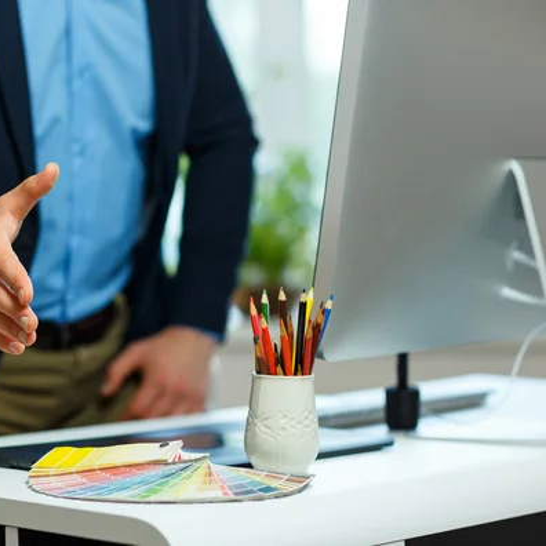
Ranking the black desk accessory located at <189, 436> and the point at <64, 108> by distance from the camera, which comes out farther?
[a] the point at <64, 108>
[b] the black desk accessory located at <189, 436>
[a]
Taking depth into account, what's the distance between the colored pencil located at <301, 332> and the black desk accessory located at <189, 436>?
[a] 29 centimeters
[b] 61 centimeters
[a]
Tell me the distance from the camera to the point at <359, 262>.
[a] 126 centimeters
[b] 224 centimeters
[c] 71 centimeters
[b]
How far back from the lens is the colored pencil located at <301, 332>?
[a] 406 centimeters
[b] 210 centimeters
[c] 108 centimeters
[b]
